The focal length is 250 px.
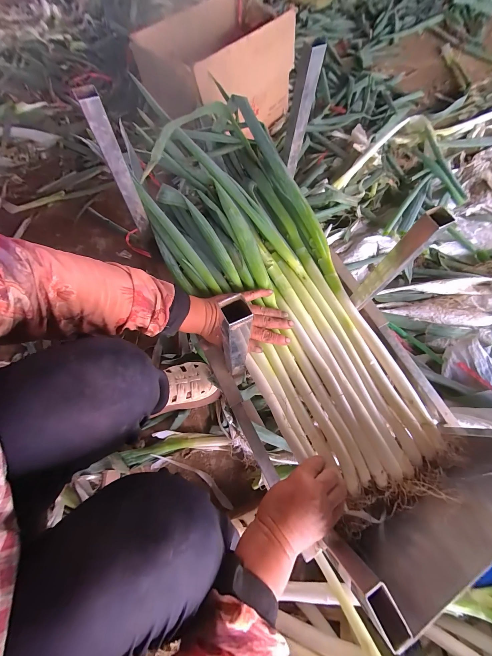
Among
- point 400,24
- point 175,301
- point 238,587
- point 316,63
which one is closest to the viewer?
point 238,587

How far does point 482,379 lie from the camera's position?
55.5 cm

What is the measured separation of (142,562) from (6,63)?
5.653 ft

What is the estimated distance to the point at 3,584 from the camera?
161mm

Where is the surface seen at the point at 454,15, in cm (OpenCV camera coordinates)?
(101.4, -151.8, 122.9)

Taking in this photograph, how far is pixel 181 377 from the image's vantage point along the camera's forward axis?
572 millimetres

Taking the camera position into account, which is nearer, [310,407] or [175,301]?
[175,301]

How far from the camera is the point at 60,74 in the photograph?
1.01m

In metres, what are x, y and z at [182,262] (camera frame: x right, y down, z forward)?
(-0.113, -0.116, 0.449)

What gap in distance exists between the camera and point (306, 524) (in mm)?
285

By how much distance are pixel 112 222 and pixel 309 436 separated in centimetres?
84.8

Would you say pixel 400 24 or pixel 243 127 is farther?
pixel 400 24

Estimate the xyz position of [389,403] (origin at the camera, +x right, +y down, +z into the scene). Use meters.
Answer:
(0.232, 0.123, 0.411)

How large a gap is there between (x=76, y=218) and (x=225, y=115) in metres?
0.64

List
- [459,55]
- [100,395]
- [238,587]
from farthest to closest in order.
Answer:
1. [459,55]
2. [238,587]
3. [100,395]

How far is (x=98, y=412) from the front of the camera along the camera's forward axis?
0.20 meters

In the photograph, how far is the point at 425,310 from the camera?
652 mm

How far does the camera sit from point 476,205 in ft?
2.69

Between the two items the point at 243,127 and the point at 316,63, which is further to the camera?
the point at 243,127

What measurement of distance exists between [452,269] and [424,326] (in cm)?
21.1

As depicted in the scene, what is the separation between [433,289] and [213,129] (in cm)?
68.3

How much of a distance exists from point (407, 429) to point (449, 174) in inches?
36.57

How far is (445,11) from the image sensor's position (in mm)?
1240
